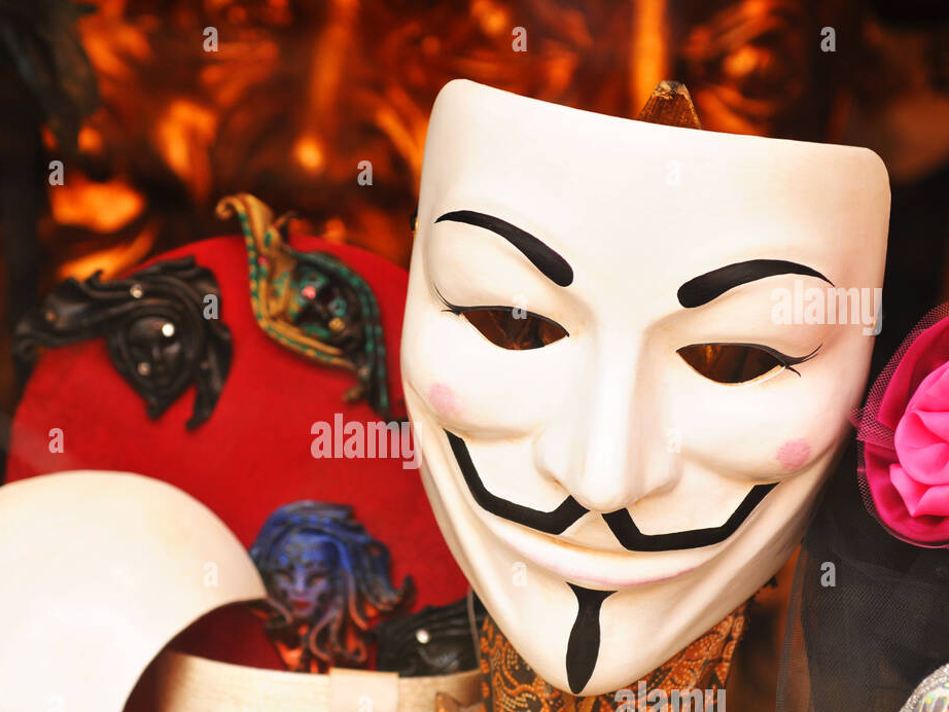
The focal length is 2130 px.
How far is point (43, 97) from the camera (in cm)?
89.3
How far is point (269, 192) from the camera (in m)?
0.890
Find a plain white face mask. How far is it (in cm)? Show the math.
Pixel: (628, 365)
Edges: (590, 691), (655, 125)
Size in pixels = √((655 − 590)² + (691 − 125)²) = 570 px
Real size ≈ 20.0 cm
Distance from the camera = focal length × real size / size in pixels = 2130 × 20.0 / 570 = 74.7 cm
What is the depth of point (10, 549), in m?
0.849
